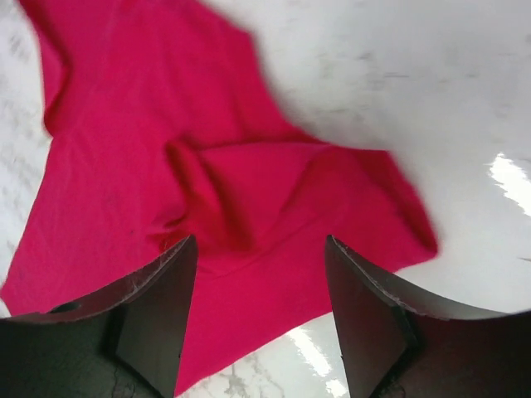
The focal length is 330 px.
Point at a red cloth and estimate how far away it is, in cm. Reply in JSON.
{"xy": [174, 145], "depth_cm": 28.2}
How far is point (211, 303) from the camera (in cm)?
30.3
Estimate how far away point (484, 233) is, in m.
0.185
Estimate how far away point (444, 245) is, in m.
0.197
